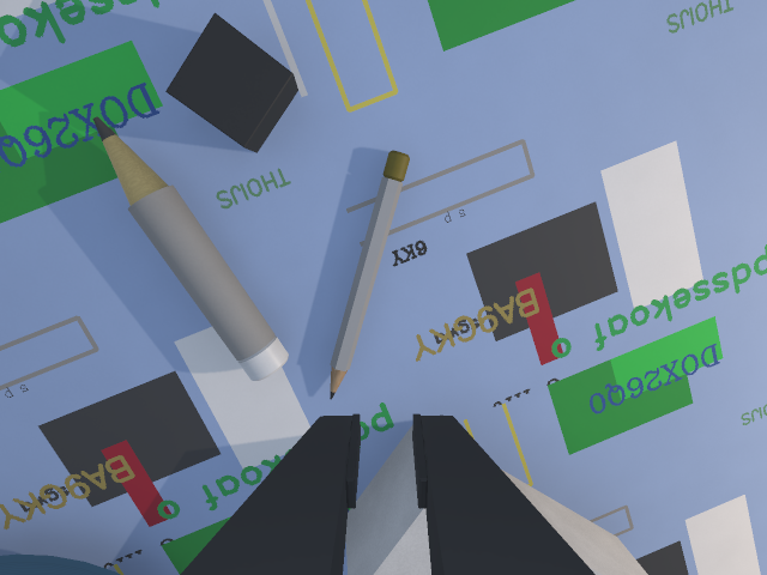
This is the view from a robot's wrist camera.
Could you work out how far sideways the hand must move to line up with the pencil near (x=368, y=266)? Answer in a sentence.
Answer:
That's 0.007m to the left.
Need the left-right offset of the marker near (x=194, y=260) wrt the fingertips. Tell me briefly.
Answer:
0.067m to the left, roughly.
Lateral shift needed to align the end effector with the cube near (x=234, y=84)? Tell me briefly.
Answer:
Probably 0.047m to the left.
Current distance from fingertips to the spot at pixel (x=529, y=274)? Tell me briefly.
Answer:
Around 0.123m, I'd say.
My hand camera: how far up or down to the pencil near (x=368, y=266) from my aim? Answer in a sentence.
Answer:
Shift 0.005m up to line up.
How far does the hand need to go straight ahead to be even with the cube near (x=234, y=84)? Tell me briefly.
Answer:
0.074m along the approach axis.
